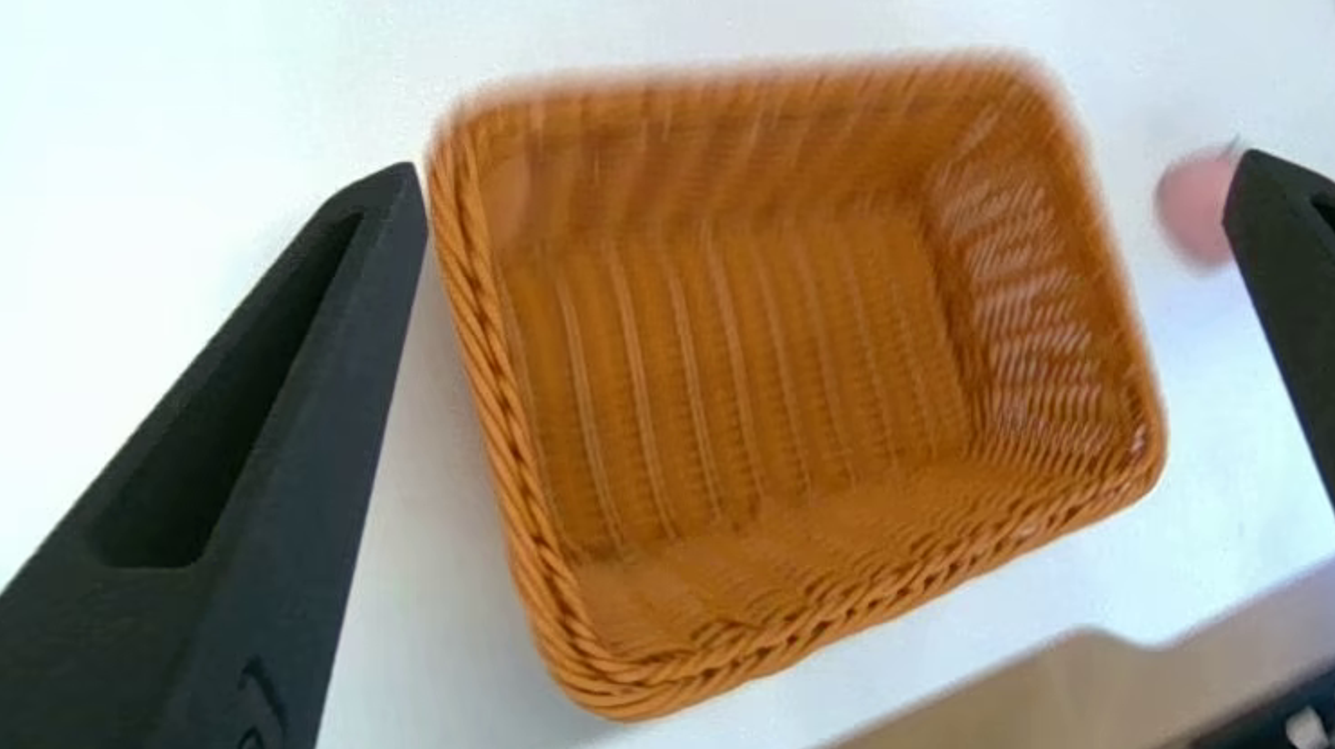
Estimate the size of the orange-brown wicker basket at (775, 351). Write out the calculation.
True size ≈ 20.5 cm
Edges: (736, 68), (869, 627)
Apparent size = √((869 − 736)² + (627 − 68)²) = 575 px
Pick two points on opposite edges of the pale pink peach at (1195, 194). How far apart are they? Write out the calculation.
True size ≈ 7.0 cm
Edges: (1188, 265), (1200, 152)
Apparent size = √((1200 − 1188)² + (265 − 152)²) = 114 px
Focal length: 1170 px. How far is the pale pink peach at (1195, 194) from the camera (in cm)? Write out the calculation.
Distance = focal length × true size ÷ apparent size = 1170 × 7.0 ÷ 114 = 71.8 cm
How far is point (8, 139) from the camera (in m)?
0.378
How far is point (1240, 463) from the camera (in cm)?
67.6
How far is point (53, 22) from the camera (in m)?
0.396
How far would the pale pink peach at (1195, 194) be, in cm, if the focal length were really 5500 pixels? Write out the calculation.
Distance = focal length × true size ÷ apparent size = 5500 × 7.0 ÷ 114 = 337.7 cm
